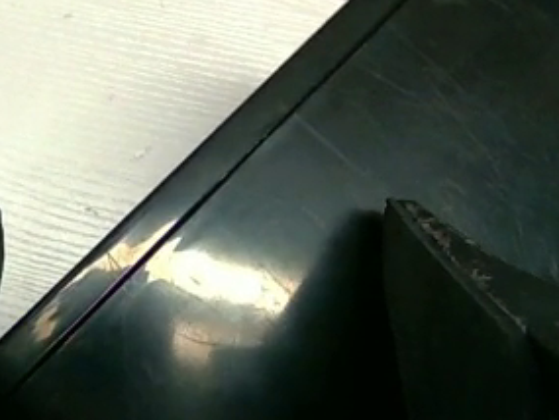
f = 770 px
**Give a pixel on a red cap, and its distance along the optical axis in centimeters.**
I can't see the red cap here.

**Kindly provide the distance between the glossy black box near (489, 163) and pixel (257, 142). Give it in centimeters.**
4.8 cm

